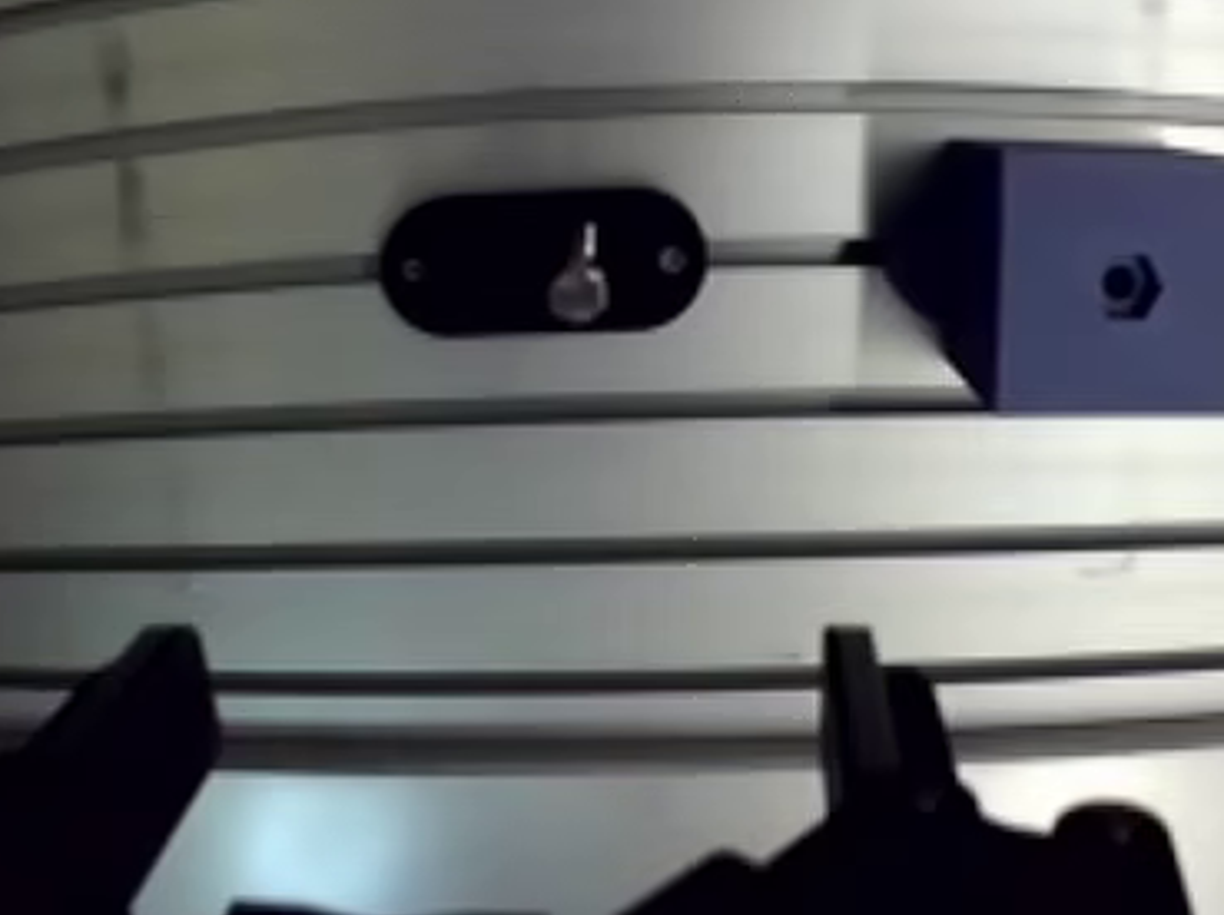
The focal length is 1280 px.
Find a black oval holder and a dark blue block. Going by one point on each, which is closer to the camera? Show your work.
Black oval holder: at (476, 253), depth ≈ 38.9 cm
Dark blue block: at (1063, 250), depth ≈ 33.5 cm
Depths: 33.5 < 38.9
Answer: dark blue block
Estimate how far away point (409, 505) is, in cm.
42.7
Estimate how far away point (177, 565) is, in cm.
43.6
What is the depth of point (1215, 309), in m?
0.340
